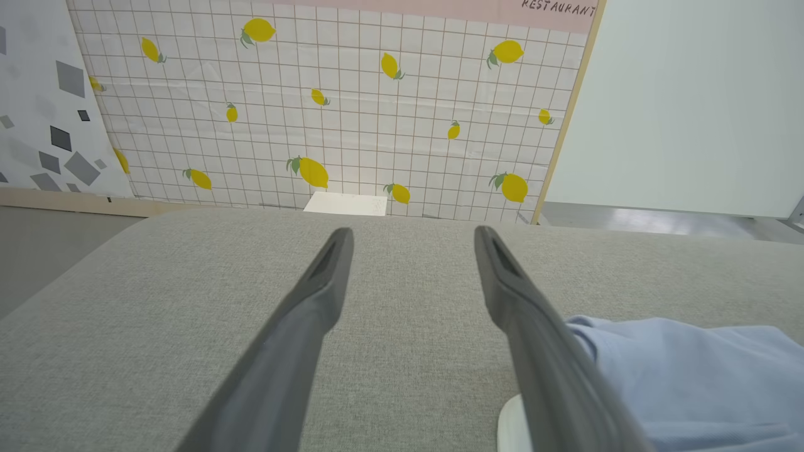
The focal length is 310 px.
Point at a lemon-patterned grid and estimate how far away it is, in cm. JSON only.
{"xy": [442, 127], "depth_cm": 81.1}
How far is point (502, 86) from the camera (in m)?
0.758
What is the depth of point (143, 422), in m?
0.170
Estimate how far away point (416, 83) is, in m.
0.758
